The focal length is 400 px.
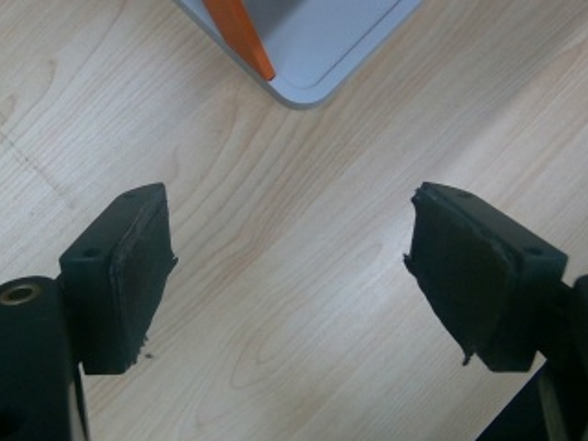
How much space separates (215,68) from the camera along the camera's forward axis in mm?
251

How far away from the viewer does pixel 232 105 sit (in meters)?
0.250

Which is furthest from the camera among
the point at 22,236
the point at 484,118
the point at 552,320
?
the point at 484,118

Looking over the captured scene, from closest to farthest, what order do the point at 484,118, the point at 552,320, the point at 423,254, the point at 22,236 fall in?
the point at 552,320, the point at 423,254, the point at 22,236, the point at 484,118

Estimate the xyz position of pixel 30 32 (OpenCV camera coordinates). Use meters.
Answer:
(-0.167, -0.119, 0.239)

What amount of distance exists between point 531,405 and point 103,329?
27.7 cm

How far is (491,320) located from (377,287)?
17.5cm

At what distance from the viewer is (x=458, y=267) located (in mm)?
91

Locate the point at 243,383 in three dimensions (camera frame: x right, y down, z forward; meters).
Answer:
(-0.031, 0.099, 0.240)

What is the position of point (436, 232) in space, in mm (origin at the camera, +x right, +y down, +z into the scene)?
(34, 3, 100)

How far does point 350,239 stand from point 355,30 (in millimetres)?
133

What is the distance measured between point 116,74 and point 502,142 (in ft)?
0.826

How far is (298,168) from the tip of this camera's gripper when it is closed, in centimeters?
14.8

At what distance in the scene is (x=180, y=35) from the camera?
250mm

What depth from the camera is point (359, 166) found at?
25.7 centimetres

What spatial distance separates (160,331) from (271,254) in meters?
0.082

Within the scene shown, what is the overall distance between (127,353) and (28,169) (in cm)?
21.2

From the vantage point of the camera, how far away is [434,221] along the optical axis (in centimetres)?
10.0

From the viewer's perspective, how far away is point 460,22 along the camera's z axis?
27.1cm

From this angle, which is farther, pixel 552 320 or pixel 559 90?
pixel 559 90

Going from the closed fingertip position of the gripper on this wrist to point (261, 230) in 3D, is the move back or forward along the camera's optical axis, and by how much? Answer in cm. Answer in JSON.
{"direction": "forward", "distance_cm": 13.9}

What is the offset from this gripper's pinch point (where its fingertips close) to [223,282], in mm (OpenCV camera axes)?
(-40, 42, 135)

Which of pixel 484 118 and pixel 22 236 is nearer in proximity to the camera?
pixel 22 236

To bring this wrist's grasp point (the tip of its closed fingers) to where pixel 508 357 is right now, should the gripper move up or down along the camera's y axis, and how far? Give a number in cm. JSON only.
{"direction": "down", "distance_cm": 3.1}

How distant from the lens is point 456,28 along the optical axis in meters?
0.271

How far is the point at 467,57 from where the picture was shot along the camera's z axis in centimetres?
27.0

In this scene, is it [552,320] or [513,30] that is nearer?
[552,320]
